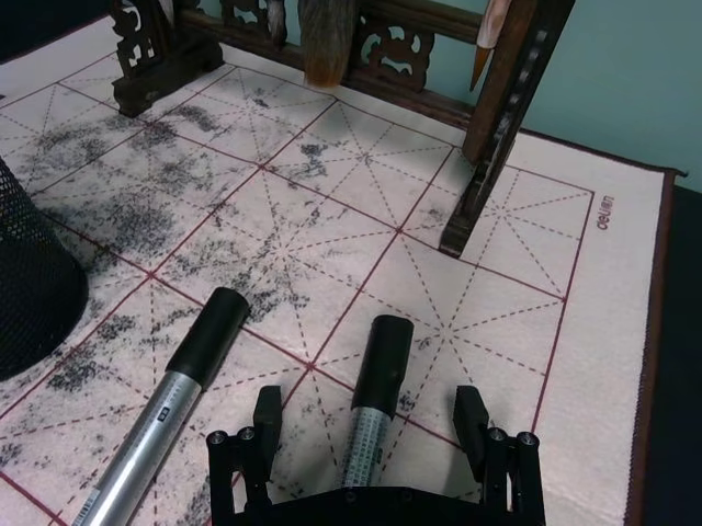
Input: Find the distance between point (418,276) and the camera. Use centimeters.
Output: Somewhere near 23.8 cm.
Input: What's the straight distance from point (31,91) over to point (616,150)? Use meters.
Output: approx 0.441 m
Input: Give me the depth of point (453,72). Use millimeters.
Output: Somewhere near 259 mm.
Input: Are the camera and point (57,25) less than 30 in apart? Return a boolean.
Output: True
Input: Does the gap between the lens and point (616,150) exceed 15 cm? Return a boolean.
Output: True
